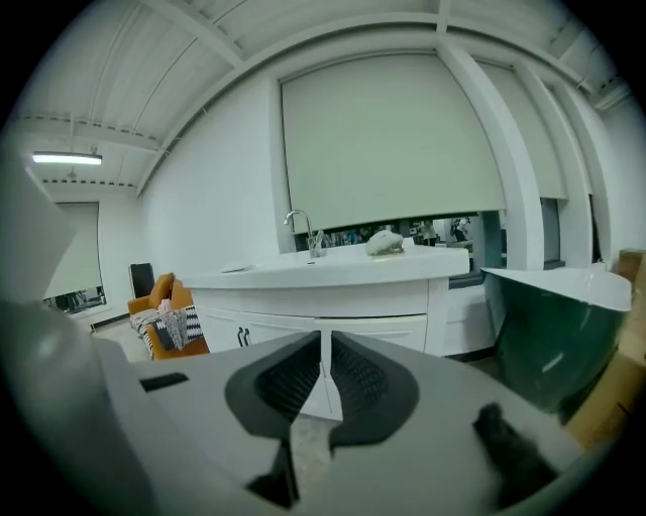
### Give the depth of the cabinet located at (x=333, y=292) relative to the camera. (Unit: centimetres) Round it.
38

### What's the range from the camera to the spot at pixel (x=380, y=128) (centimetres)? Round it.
85

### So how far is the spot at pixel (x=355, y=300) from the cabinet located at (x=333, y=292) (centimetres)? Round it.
6

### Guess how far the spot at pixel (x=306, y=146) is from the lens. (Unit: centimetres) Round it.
104

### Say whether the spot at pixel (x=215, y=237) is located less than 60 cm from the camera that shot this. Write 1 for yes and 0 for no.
0

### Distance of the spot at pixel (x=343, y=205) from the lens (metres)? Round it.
1.01

